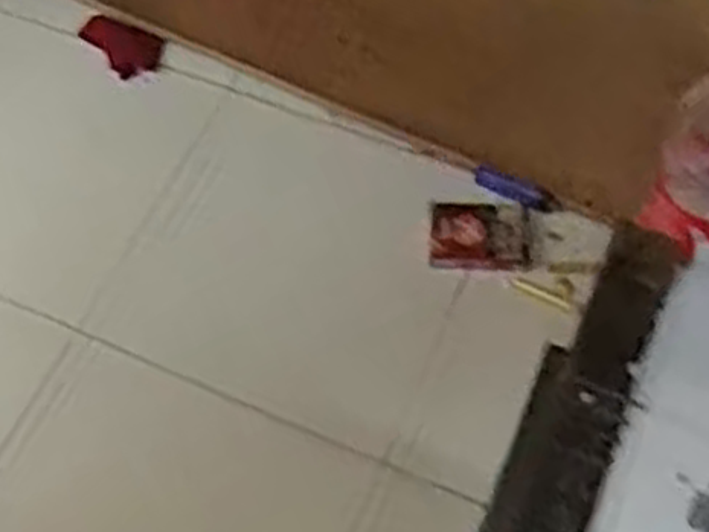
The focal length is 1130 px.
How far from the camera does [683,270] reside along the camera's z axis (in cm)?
70.0

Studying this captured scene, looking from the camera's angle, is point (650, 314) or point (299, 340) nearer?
point (650, 314)

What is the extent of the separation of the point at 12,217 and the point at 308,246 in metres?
0.319

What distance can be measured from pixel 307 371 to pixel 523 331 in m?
0.212

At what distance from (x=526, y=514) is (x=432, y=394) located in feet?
0.984

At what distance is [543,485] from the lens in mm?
763

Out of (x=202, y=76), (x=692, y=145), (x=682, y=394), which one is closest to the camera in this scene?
(x=682, y=394)

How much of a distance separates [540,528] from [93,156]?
0.631m

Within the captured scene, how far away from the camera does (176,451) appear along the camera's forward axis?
0.967m

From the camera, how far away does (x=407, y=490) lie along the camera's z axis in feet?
3.065

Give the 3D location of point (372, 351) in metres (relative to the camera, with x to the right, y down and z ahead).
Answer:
(0.017, 0.081, 1.085)

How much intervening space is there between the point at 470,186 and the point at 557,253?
0.355 ft

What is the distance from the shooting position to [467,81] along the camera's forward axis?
4.164ft

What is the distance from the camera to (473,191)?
3.567 feet

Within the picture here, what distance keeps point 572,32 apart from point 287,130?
13.89 inches

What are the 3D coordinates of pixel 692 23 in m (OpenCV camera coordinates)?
(0.354, -0.254, 1.191)

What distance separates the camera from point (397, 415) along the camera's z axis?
1062 millimetres

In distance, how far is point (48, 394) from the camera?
989mm

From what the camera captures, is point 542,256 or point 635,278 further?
point 542,256

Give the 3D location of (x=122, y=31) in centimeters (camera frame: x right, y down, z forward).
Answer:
(-24.6, -25.0, 117.7)

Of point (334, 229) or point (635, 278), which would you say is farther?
point (334, 229)

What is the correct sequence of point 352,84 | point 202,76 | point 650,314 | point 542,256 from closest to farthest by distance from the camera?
point 650,314, point 542,256, point 202,76, point 352,84

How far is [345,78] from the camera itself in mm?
1275
